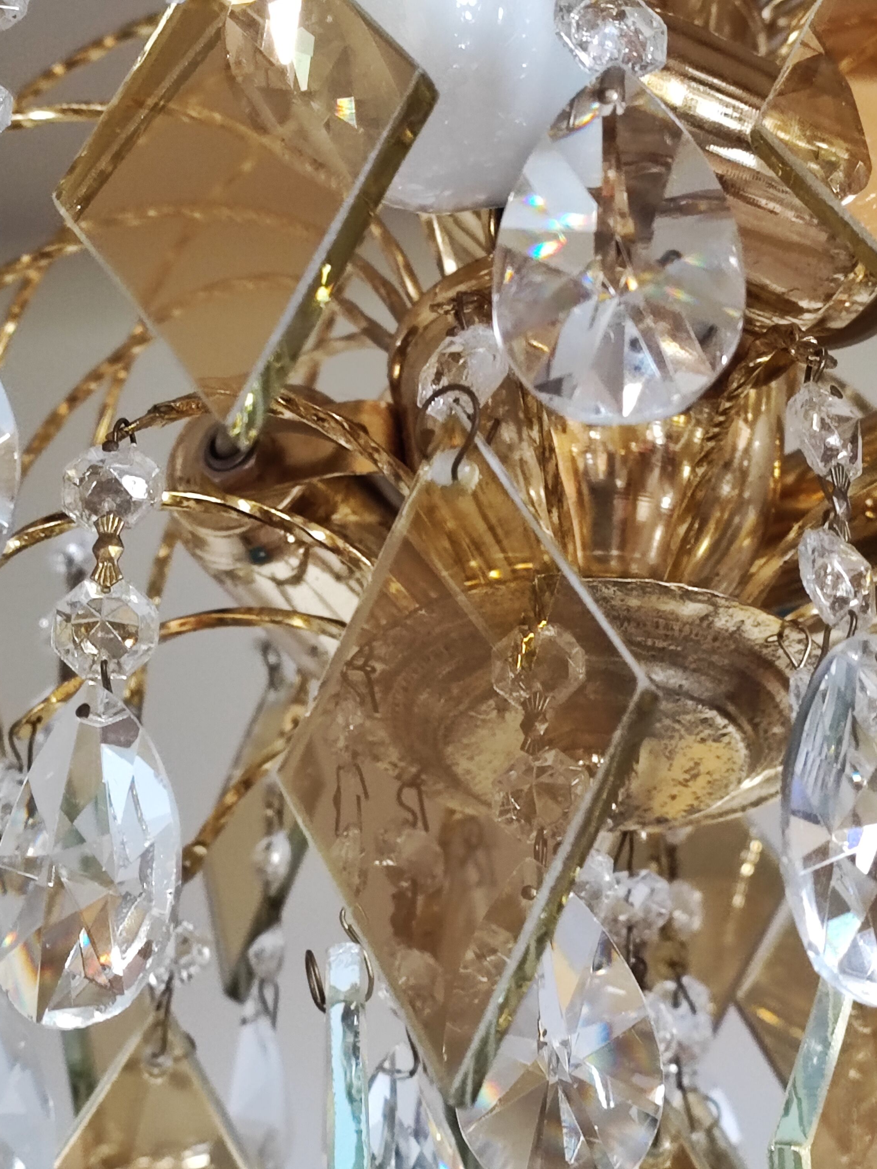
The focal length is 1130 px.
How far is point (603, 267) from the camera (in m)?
0.134
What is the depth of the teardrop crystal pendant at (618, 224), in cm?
14.1
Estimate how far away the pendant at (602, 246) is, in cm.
14.1
